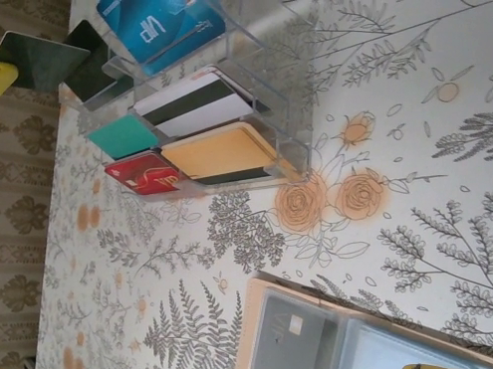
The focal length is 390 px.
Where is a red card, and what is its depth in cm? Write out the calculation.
Pixel: (144, 173)
Opposite edges: (124, 158), (173, 190)
Apparent size = sqrt((173 - 124)^2 + (190 - 158)^2) = 59 px
Physical size ≈ 5.0 cm
Depth = focal length * physical size / apparent size = 390 * 5.0 / 59 = 33.1 cm
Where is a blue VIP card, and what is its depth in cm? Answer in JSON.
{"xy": [160, 32], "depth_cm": 23.8}
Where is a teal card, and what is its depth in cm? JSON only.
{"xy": [123, 138], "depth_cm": 32.8}
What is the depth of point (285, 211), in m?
0.261
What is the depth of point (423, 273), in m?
0.191
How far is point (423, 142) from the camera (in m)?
0.194
